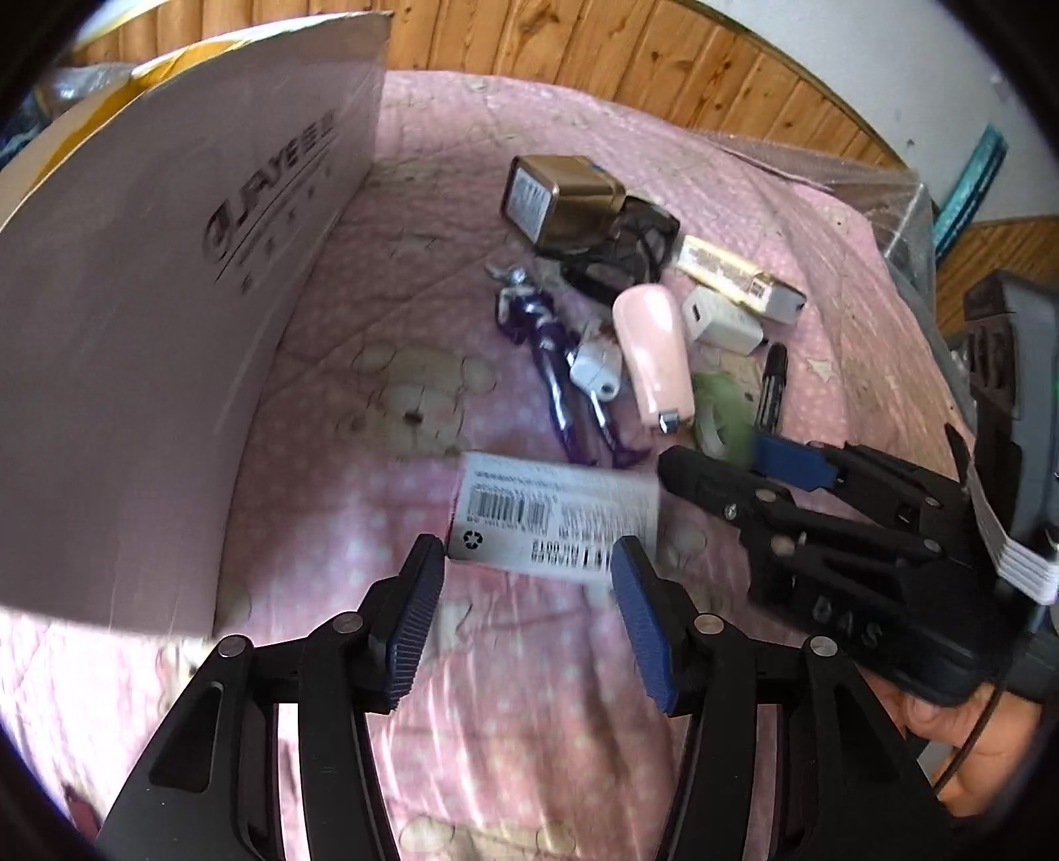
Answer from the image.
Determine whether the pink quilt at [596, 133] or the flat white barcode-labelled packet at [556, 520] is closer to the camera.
the flat white barcode-labelled packet
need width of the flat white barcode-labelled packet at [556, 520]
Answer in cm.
3.7 cm
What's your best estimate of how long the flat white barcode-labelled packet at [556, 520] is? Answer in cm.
6.7 cm
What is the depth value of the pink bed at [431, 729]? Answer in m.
0.102 m
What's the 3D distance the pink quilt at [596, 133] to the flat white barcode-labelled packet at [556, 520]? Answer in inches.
16.8 in
